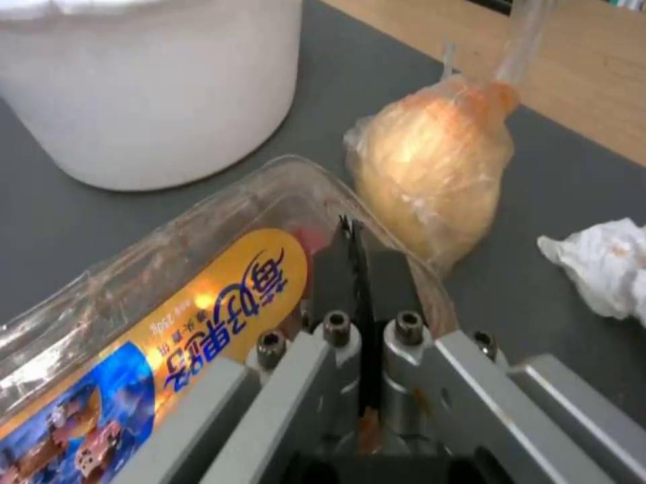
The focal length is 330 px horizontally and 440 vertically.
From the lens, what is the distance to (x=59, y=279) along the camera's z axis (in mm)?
173

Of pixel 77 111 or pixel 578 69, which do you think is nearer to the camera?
pixel 77 111

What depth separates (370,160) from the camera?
0.174 metres

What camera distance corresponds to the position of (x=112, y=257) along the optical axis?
17.9 cm

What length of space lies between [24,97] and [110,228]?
6.3 cm

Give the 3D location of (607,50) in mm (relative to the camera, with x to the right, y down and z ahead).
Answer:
(281, -141, 320)

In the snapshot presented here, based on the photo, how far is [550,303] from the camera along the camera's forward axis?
0.538 ft

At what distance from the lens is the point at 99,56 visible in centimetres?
15.0

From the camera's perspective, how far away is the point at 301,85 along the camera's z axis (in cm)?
28.7

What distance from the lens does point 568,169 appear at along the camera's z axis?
21.8 cm

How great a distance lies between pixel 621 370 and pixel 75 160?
300mm

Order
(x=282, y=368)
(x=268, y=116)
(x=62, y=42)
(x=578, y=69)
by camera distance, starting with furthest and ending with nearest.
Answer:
(x=578, y=69)
(x=268, y=116)
(x=62, y=42)
(x=282, y=368)

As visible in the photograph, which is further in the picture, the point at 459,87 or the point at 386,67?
the point at 386,67

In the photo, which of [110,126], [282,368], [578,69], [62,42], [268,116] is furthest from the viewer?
[578,69]

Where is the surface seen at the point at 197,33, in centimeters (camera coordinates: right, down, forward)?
(-6.2, -7.7, 16.1)

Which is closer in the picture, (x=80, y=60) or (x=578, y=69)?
(x=80, y=60)

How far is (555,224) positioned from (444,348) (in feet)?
0.534

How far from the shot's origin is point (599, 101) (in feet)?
0.886

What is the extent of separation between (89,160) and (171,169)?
4.6cm

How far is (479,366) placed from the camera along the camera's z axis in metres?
0.070

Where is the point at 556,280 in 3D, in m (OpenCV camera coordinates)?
(0.123, 0.016, 0.171)

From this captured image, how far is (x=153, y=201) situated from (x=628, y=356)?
0.259 meters

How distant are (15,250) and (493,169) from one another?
25.8 cm
